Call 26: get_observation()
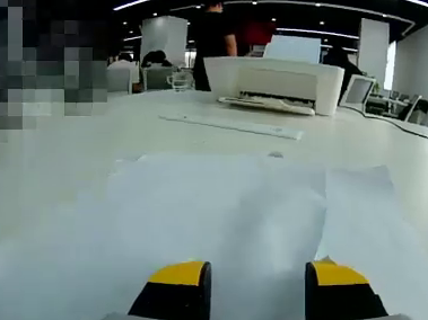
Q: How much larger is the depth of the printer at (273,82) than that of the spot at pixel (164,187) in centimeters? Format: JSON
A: {"value_cm": 45.7}
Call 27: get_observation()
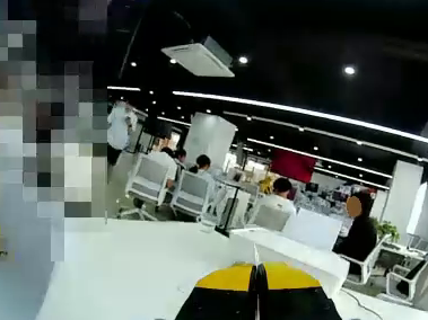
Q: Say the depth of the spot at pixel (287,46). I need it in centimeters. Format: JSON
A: {"value_cm": 283.4}
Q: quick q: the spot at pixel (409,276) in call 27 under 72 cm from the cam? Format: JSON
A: {"value": false}
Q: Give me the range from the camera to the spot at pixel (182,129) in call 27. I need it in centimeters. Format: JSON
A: {"value_cm": 551.0}
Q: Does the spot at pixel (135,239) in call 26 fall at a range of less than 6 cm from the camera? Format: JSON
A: {"value": false}
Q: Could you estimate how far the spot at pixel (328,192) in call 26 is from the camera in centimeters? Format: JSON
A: {"value_cm": 20.9}
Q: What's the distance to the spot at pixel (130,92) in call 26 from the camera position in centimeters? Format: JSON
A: {"value_cm": 263.6}
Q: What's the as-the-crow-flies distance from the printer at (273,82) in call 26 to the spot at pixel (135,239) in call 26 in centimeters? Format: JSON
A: {"value_cm": 64.4}
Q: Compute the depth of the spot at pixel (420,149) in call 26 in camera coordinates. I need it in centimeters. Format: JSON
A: {"value_cm": 35.0}
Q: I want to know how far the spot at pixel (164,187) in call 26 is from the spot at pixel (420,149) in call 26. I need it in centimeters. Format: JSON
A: {"value_cm": 48.4}
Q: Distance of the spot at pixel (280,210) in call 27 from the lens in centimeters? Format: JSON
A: {"value_cm": 252.6}
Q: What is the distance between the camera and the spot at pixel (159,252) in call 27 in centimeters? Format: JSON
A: {"value_cm": 76.5}
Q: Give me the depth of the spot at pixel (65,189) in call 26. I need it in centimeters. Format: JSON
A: {"value_cm": 20.7}
